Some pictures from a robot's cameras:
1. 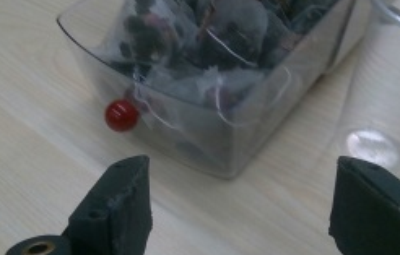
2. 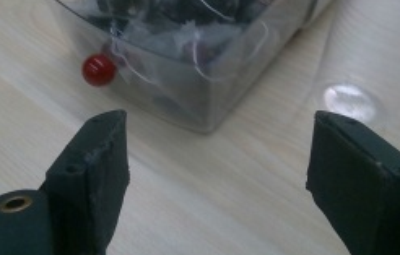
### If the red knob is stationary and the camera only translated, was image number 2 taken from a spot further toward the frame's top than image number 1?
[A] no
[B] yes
A

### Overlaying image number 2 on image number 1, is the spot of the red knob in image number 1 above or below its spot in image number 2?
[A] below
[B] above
A

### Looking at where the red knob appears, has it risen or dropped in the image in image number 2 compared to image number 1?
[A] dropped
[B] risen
B

